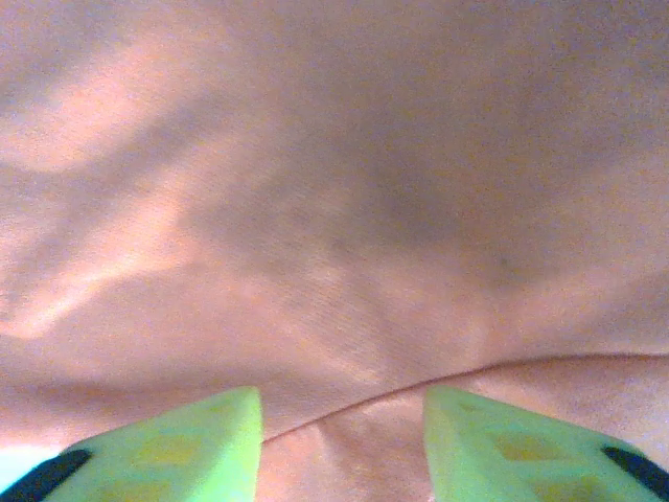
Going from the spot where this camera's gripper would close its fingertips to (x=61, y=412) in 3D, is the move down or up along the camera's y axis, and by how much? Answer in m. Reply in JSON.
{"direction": "down", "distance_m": 0.032}

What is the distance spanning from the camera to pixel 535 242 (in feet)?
0.399

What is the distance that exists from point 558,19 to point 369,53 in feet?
0.167

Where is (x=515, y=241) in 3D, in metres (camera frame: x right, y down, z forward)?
(0.054, -0.004, 0.123)

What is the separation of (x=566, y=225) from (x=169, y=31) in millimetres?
135

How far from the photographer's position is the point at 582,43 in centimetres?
10.8

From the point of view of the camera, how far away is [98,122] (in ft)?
0.458

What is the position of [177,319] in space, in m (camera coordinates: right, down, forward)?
(-0.059, 0.024, 0.151)

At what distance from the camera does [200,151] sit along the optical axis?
0.442ft

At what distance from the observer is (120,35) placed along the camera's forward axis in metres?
0.131

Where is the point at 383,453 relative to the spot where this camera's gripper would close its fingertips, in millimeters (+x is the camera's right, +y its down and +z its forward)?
(16, 37, 54)

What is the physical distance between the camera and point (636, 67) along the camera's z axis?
0.107 meters

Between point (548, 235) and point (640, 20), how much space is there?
5.9 centimetres

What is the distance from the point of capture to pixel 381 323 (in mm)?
136

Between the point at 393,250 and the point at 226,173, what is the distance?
0.198 ft

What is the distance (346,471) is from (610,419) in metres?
0.091

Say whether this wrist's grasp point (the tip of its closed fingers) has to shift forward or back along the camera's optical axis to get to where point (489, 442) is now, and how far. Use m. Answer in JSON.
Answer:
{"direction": "back", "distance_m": 0.026}

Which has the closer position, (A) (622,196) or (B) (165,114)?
(A) (622,196)

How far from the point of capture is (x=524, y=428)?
71 mm

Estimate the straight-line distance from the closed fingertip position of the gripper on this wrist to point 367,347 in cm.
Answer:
4.7

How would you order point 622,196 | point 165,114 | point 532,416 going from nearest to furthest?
point 532,416, point 622,196, point 165,114

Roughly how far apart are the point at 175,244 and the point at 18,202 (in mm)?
66

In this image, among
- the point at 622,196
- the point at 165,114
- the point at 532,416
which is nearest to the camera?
the point at 532,416

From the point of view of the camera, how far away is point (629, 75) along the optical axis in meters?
0.108

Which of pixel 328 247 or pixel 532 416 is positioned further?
pixel 328 247

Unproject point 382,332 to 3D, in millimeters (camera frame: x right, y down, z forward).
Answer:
(15, 26, 137)
